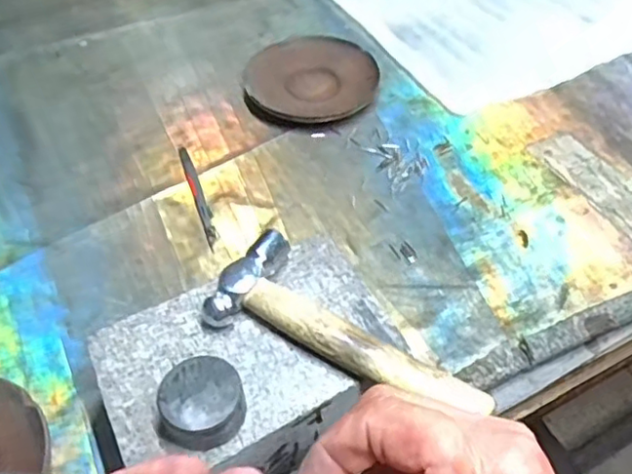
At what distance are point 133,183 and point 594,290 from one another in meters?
0.34

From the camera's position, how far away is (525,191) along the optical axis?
1.559 feet

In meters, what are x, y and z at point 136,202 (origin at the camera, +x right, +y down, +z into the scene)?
(-0.135, -0.026, 0.474)

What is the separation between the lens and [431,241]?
17.55 inches

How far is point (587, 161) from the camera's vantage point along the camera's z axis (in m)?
0.50

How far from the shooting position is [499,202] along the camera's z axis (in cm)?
46.9

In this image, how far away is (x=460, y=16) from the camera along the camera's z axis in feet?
2.05

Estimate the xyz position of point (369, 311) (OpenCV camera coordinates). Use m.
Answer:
(0.029, 0.040, 0.336)

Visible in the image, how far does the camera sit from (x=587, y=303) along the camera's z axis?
0.40 m

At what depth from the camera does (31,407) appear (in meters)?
0.35

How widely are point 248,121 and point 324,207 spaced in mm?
112

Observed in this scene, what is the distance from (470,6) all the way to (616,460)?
68.6 centimetres

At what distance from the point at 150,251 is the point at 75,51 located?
0.876ft

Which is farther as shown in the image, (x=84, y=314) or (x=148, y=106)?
(x=148, y=106)

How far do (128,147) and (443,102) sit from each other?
26.8cm

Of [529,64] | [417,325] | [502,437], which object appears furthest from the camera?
[529,64]

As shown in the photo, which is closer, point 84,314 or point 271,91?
point 84,314

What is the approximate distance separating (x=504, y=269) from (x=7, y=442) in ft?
1.06

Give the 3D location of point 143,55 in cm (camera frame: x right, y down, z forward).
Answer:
(-16.1, -17.1, 59.3)

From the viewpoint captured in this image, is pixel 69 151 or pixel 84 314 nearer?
pixel 84 314

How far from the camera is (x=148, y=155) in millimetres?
503

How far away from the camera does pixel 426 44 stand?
60.0cm

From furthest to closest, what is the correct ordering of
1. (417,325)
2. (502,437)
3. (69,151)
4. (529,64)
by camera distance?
(529,64)
(69,151)
(417,325)
(502,437)
